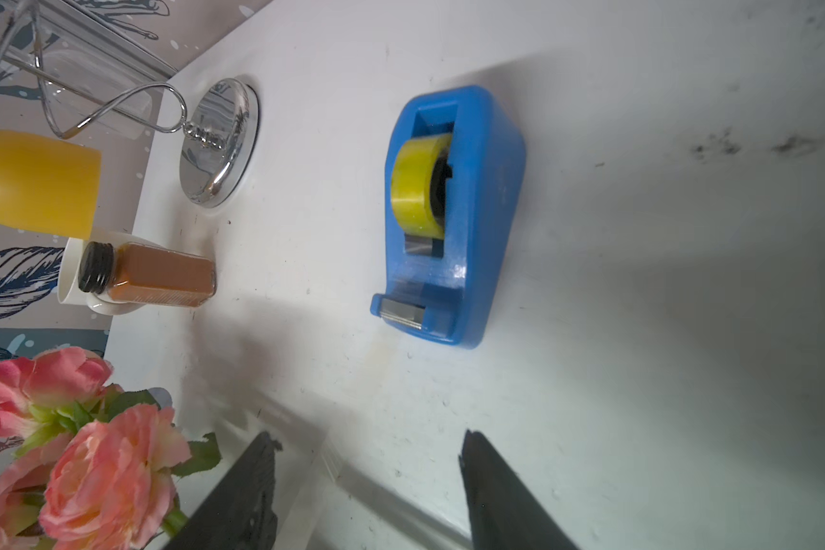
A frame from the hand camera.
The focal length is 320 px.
[request] Comparing closeness to the camera, which of these claims is a mistake: the brown jar is nearer or the yellow-green tape roll is nearer?
[reply] The brown jar is nearer.
[request] Would the brown jar need a longer hook than the pink rose @ (108, 494) to pull it in to the camera?
[reply] Yes.
[request] To push the yellow-green tape roll toward the pink rose @ (108, 494), should I put my hand on the right or left side of the yellow-green tape roll, as seen from the camera?
[reply] Right.
[request] After the wrist spins the camera half a turn around its viewing axis, where would the yellow-green tape roll be relative to the brown jar: left or right?
[reply] Left.
